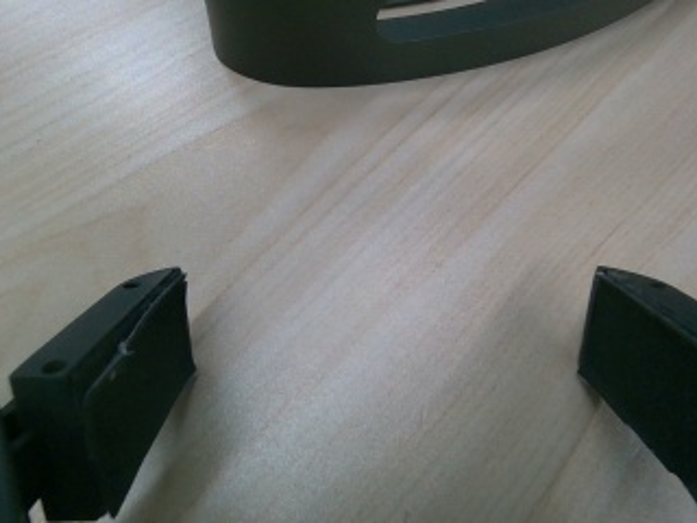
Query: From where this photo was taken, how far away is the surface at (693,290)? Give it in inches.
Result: 4.5 inches
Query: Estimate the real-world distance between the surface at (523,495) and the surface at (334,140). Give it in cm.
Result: 9.9 centimeters
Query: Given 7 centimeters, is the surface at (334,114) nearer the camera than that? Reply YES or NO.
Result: NO
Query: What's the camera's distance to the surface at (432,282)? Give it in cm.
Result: 11.5 centimeters
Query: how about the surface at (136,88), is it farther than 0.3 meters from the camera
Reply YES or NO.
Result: NO
